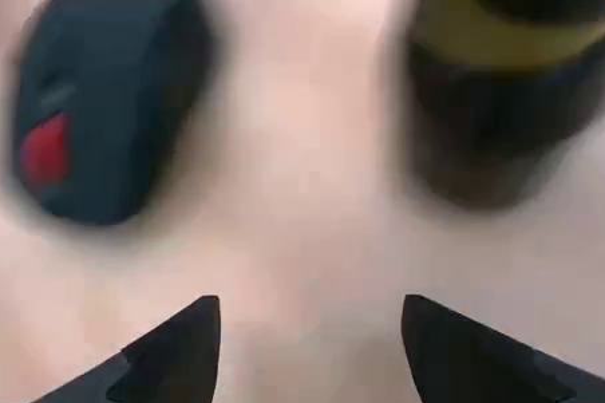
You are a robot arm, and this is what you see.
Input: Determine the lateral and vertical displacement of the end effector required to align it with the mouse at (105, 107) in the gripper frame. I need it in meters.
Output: The gripper should go 0.060 meters to the left and 0.048 meters up.
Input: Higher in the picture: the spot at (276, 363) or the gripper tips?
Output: In the picture, the gripper tips appear higher than the spot at (276, 363).
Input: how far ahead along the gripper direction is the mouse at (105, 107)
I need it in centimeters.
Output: Around 4.0 centimeters forward.
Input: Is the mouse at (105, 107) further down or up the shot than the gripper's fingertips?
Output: In the shot, the mouse at (105, 107) appears further up.
